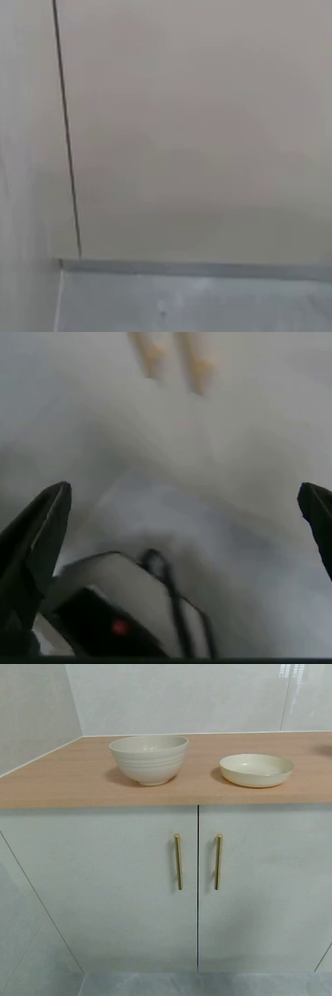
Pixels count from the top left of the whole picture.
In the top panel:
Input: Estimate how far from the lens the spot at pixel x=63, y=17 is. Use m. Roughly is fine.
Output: 0.60 metres
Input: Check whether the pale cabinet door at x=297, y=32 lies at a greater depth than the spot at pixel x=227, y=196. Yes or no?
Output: no
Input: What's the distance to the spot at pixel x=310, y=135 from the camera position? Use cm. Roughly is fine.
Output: 74 centimetres
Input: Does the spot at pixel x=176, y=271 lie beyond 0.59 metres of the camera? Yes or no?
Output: yes
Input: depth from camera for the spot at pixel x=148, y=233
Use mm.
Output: 876 millimetres
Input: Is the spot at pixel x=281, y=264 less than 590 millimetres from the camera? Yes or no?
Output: no
